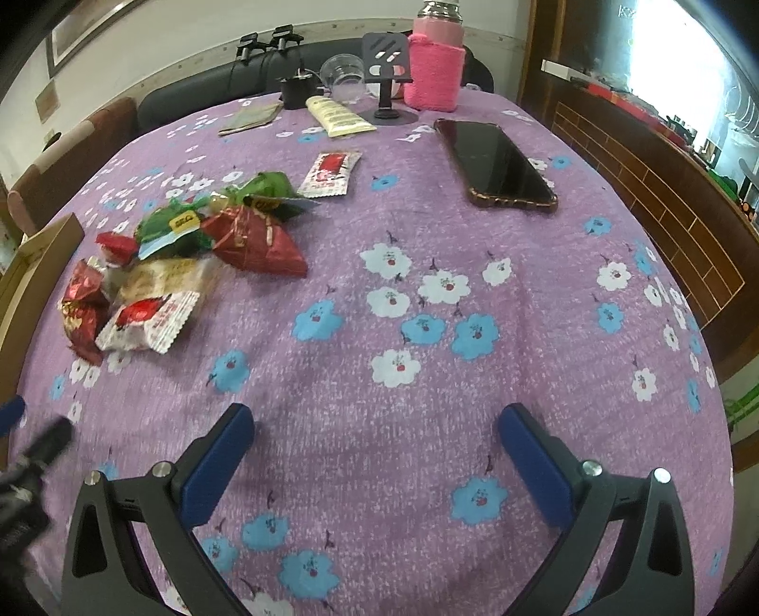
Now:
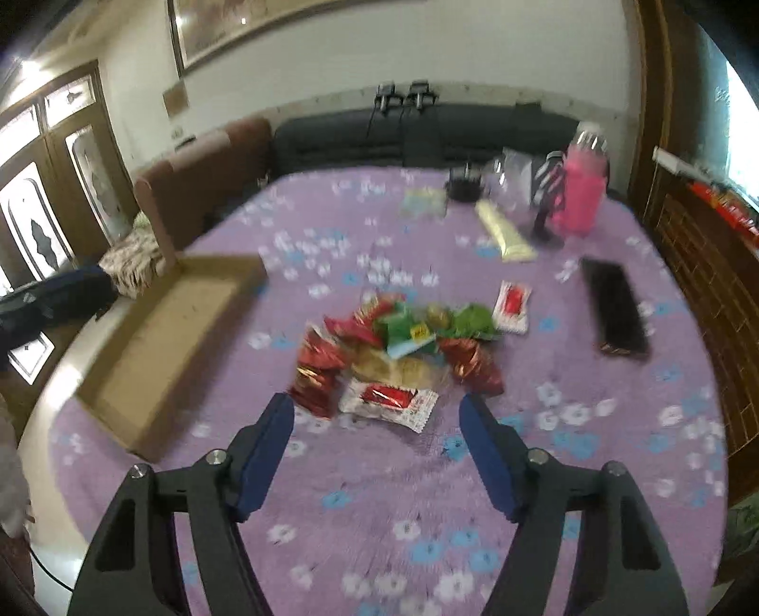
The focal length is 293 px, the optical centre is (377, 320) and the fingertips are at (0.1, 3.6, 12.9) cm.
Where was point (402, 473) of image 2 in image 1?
[163, 424]
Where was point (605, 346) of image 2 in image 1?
[480, 194]
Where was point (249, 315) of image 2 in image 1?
[61, 280]
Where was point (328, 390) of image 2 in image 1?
[95, 327]
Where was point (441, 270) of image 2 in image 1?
[248, 164]
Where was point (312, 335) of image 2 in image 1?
[81, 266]
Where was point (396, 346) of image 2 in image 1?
[150, 244]
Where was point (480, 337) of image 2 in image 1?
[259, 202]
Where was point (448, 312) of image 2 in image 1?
[229, 191]
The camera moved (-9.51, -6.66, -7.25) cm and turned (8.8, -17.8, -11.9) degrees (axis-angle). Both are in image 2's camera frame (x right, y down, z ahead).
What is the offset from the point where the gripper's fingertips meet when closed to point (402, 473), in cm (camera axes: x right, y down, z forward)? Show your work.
Same point in image 1: (163, 424)
Lens distortion: too large to triangulate
Depth ≈ 19.8 cm
Right of the camera ≈ 1.9 cm
Down from the camera ≈ 11.5 cm
Offset = (right, down, depth) - fingertips = (1.9, 11.5, 19.8) - (0.1, 3.6, 12.9) = (1.8, 7.9, 6.9) cm
If I closed now, would that point be between the fingertips? no
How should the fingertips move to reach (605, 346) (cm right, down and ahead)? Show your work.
Same point in image 1: (480, 194)
Lens distortion: too large to triangulate
Depth ≈ 23.2 cm
Right of the camera ≈ 23.4 cm
Down from the camera ≈ 2.6 cm
Offset = (right, down, depth) - fingertips = (23.4, 2.6, 23.2) - (0.1, 3.6, 12.9) = (23.3, -1.0, 10.3) cm
If I closed now, would that point be between the fingertips? no
